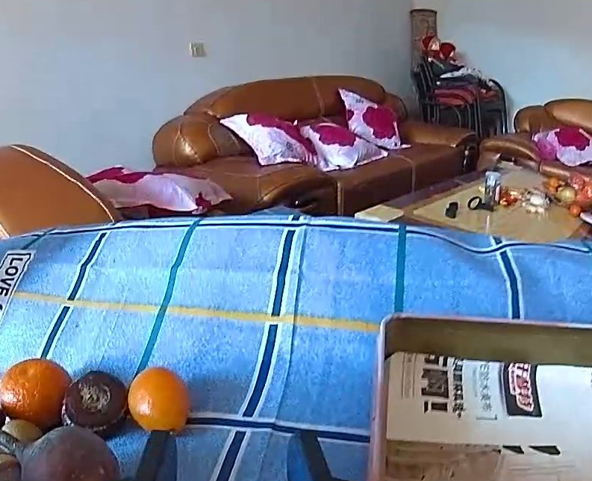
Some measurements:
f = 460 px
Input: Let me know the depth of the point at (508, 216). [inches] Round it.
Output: Roughly 60in.
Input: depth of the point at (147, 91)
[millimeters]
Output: Roughly 2437mm.
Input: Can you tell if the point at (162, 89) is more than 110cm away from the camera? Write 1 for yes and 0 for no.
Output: 1
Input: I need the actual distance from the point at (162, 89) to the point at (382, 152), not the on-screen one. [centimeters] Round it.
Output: Roughly 134cm.
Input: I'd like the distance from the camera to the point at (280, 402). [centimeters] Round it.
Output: Roughly 25cm.
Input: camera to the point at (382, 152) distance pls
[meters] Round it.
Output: Roughly 2.73m.
